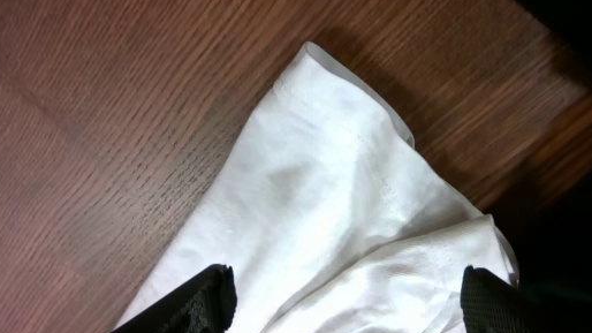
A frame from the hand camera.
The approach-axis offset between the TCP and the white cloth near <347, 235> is 8 centimetres.
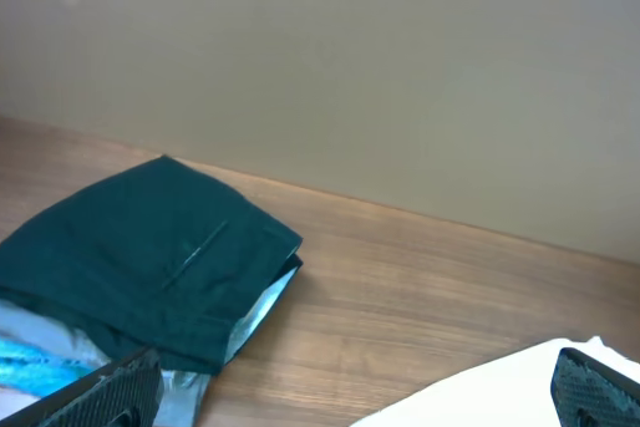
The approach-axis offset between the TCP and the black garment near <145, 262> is 32 centimetres.
